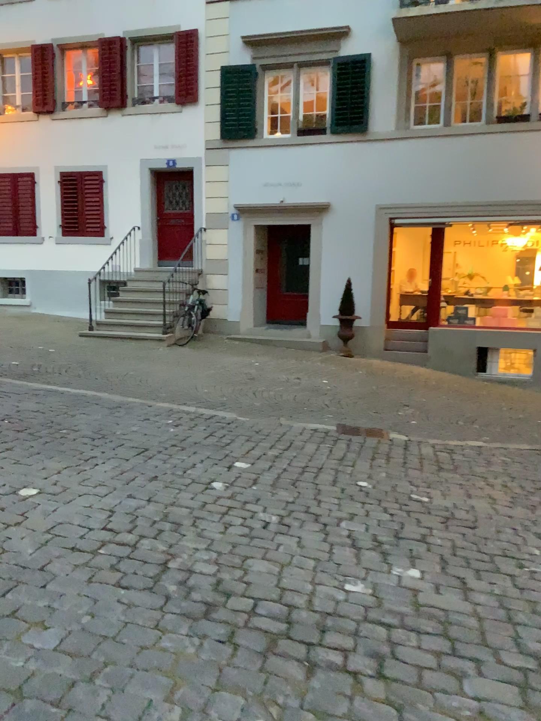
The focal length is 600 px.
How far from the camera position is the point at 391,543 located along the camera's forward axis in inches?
130

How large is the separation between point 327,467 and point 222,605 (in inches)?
90.3

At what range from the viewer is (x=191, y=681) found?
1956mm

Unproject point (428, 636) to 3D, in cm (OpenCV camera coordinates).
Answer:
(63, 113, 237)

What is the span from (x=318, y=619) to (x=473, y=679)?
2.01 ft

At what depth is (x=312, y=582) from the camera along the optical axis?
2746 millimetres

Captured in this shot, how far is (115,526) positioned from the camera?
314 centimetres

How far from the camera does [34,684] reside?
189 centimetres

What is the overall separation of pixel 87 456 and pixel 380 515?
211cm

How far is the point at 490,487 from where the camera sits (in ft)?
14.9

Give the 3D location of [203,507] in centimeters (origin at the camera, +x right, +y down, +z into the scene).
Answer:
(-40, 92, 356)

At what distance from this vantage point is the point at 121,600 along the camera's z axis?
2422 mm

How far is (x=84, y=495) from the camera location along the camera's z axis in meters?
3.55

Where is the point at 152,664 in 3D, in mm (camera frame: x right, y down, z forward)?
(-398, 1060, 2027)

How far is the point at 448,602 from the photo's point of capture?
8.77 feet
